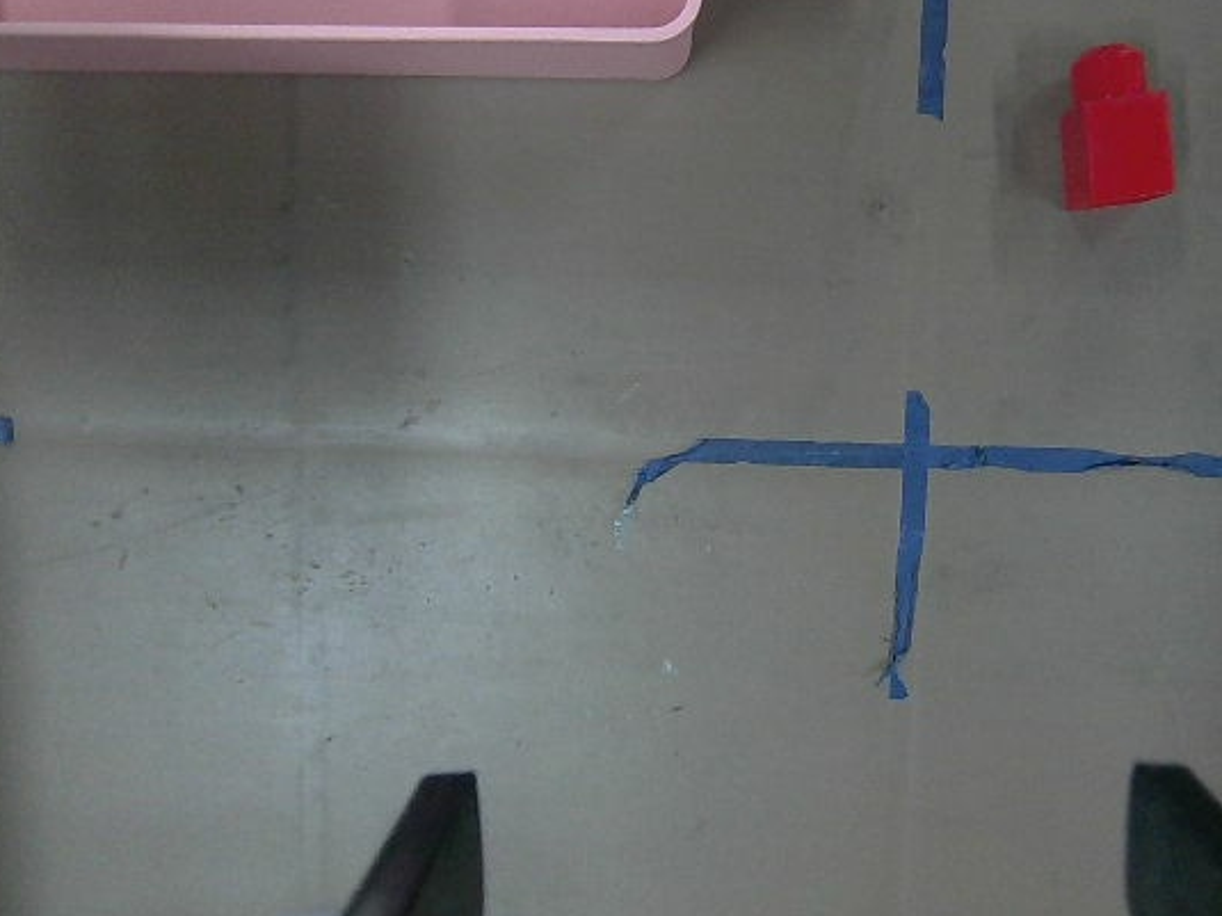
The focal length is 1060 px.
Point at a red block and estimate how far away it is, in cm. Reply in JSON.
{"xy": [1120, 131], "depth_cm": 38.5}
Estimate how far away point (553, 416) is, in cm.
43.1
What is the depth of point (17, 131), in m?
0.423
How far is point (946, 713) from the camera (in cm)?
44.2
